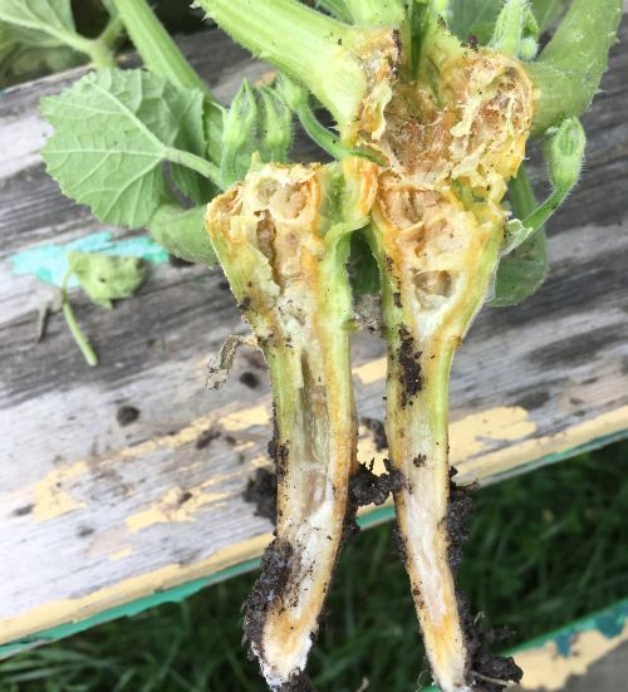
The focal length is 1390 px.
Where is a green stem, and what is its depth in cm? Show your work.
Pixel: (75, 325)
Edges: (63, 278), (93, 367)
Apparent size = sqrt((93 - 63)**2 + (367 - 278)**2) = 94 px
Physical size ~ 3.6 cm
Distance = focal length * physical size / apparent size = 1390 * 3.6 / 94 = 53.2 cm
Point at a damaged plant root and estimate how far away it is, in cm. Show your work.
Pixel: (304, 373)
Edges: (297, 166), (300, 686)
Apparent size = sqrt((300 - 297)**2 + (686 - 166)**2) = 520 px
Physical size ~ 16.4 cm
Distance = focal length * physical size / apparent size = 1390 * 16.4 / 520 = 43.8 cm
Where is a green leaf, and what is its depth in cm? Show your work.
Pixel: (123, 142)
Edges: (43, 157), (201, 127)
Apparent size = sqrt((201 - 43)**2 + (157 - 127)**2) = 161 px
Physical size ~ 5.9 cm
Distance = focal length * physical size / apparent size = 1390 * 5.9 / 161 = 50.9 cm
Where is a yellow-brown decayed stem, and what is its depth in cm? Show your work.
Pixel: (441, 302)
Edges: (441, 688), (461, 55)
Apparent size = sqrt((461 - 441)**2 + (688 - 55)**2) = 633 px
Physical size ~ 19.8 cm
Distance = focal length * physical size / apparent size = 1390 * 19.8 / 633 = 43.5 cm
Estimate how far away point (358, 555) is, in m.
0.676
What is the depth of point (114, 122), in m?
0.504
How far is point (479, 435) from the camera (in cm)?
54.2
